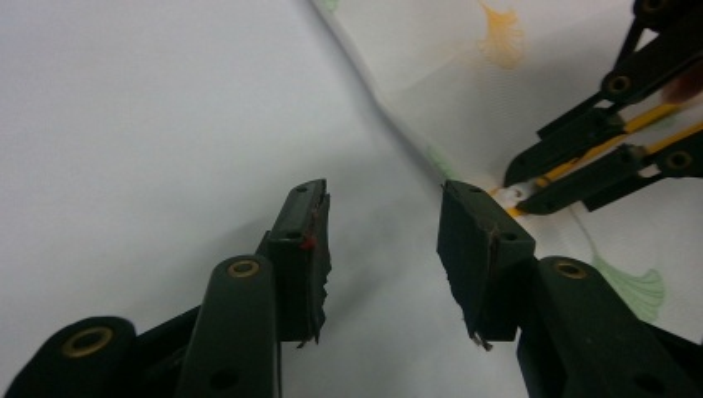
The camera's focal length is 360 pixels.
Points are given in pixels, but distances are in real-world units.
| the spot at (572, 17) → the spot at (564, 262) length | 217 millimeters |
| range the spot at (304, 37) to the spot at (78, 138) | 114 millimeters |
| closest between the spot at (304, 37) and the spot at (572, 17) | the spot at (304, 37) |
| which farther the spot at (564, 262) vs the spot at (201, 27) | the spot at (201, 27) |
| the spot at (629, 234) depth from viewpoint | 168 millimeters |
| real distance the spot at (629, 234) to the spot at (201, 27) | 232 millimeters |
